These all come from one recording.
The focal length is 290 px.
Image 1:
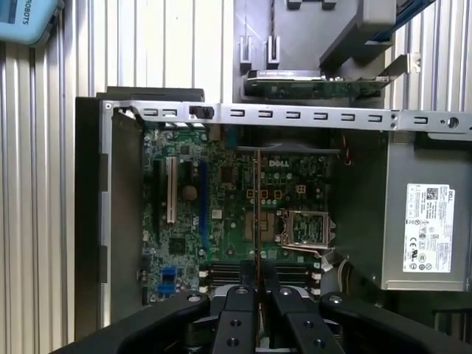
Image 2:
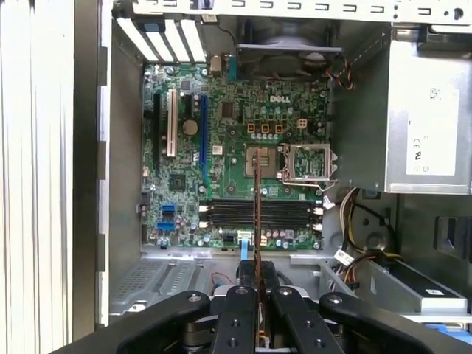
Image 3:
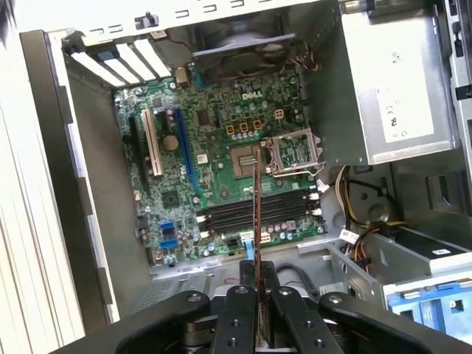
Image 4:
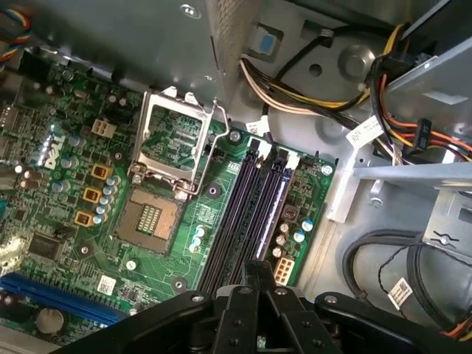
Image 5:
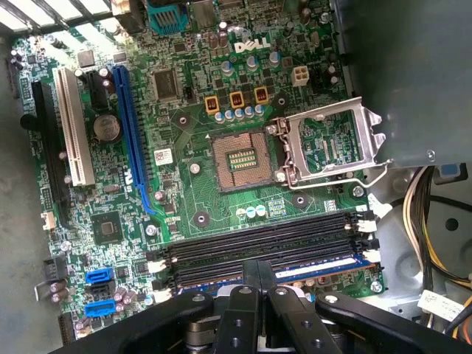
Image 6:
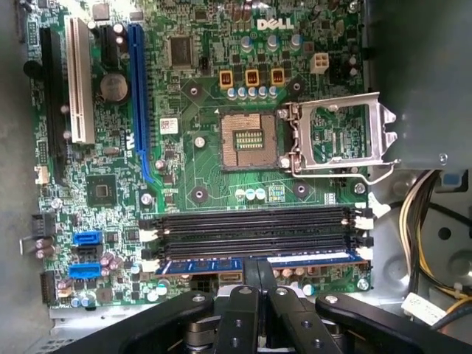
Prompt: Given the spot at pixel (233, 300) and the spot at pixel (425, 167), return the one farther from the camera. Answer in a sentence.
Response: I'd go with the spot at pixel (425, 167).

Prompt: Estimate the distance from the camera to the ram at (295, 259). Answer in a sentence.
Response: I'd say 18.7 centimetres.

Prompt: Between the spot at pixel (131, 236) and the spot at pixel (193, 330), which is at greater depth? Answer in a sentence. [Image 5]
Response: The spot at pixel (131, 236) is the more distant one.

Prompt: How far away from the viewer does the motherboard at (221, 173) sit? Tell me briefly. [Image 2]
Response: Looks like 39.0 centimetres.

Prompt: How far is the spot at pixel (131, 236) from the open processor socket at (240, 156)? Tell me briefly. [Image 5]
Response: approx 10.2 centimetres

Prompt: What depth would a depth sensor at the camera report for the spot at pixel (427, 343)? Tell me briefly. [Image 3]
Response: Depth: 8.0 centimetres.

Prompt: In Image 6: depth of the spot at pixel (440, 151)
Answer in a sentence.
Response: I'd estimate 15.0 centimetres.

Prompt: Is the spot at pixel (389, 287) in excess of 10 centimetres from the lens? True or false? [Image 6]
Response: true

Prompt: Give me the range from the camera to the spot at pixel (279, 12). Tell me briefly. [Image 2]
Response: Depth: 22.8 centimetres.

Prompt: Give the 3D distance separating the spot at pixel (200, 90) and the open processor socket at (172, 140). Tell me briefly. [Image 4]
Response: Around 5.5 centimetres.

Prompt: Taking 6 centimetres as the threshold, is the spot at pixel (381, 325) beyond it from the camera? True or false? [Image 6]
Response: true

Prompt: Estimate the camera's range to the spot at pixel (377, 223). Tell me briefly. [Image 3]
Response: 35.4 centimetres.

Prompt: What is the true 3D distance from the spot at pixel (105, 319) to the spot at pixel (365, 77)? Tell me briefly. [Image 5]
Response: Straight line: 26.0 centimetres.

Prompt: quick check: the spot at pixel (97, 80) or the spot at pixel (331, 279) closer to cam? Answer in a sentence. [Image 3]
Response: The spot at pixel (97, 80) is nearer.

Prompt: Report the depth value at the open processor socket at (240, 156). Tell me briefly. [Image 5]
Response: Around 21.7 centimetres.

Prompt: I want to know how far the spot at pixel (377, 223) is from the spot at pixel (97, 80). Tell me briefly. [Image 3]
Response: approx 37.7 centimetres

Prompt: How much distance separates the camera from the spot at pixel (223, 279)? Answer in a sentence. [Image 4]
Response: It's 21.2 centimetres away.

